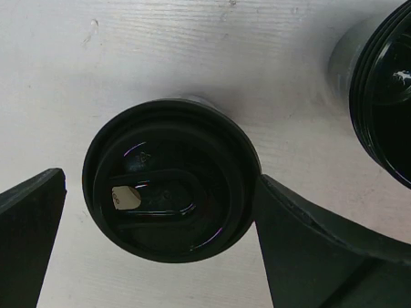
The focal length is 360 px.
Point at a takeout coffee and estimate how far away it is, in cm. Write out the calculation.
Pixel: (170, 192)
Opposite edges: (156, 261), (183, 101)
Span in the image = sqrt((183 - 156)**2 + (261 - 101)**2) = 162 px
Real span ~ 7.7 cm
Distance = focal length * real span / span in the image = 360 * 7.7 / 162 = 17.1 cm
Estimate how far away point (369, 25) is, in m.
0.182
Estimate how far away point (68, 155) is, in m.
0.289
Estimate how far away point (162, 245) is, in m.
0.167
